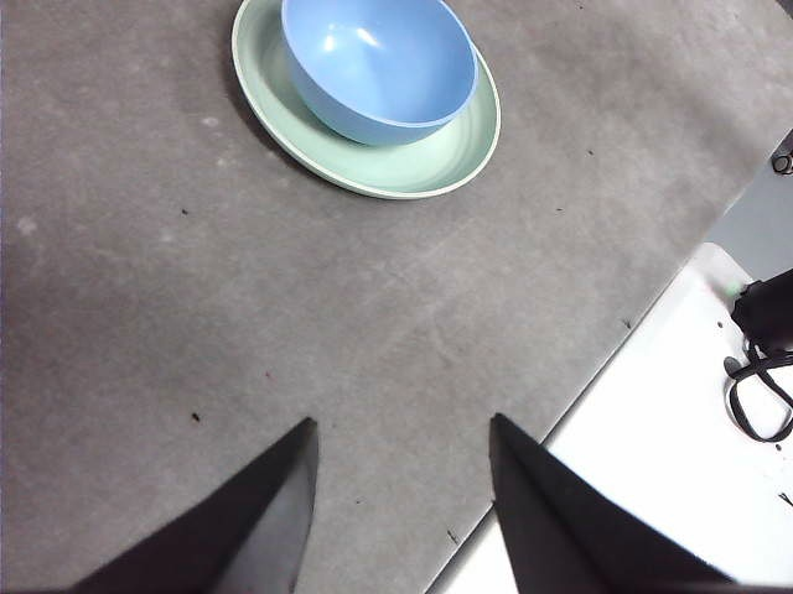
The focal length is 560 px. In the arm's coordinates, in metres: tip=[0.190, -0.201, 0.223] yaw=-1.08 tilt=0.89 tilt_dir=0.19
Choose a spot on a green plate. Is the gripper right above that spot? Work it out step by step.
Green plate: at (428, 167)
Spot straight below the gripper: (277, 527)
Gap right in the picture ≈ 0.083 m
Gap up in the picture ≈ 0.249 m
Picture right, in the arm's axes = (cos(yaw), sin(yaw)) = (cos(-1.08), sin(-1.08)) = (0.471, -0.882)
Picture up, in the arm's axes = (-sin(yaw), cos(yaw)) = (0.882, 0.471)
Move = gap right × picture right + gap up × picture up = 0.083 × (0.471, -0.882) + 0.249 × (0.882, 0.471) = (0.259, 0.044) m
New position = tip + move = (0.190, -0.201) + (0.259, 0.044) = (0.449, -0.157) m
Length of the move = √(0.259² + 0.044²) = 0.263 m
Lined up (within 0.02 m)? 0.263 ≥ 0.02, so no
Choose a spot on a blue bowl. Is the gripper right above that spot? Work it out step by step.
Blue bowl: at (384, 68)
Spot straight below the gripper: (277, 527)
Gap right in the picture ≈ 0.046 m
Gap up in the picture ≈ 0.325 m
Picture right, in the arm's axes = (cos(yaw), sin(yaw)) = (cos(-1.08), sin(-1.08)) = (0.471, -0.882)
Picture up, in the arm's axes = (-sin(yaw), cos(yaw)) = (0.882, 0.471)
Move = gap right × picture right + gap up × picture up = 0.046 × (0.471, -0.882) + 0.325 × (0.882, 0.471) = (0.308, 0.113) m
New position = tip + move = (0.190, -0.201) + (0.308, 0.113) = (0.498, -0.088) m
Length of the move = √(0.308² + 0.113²) = 0.328 m
Lined up (within 0.02 m)? 0.328 ≥ 0.02, so no
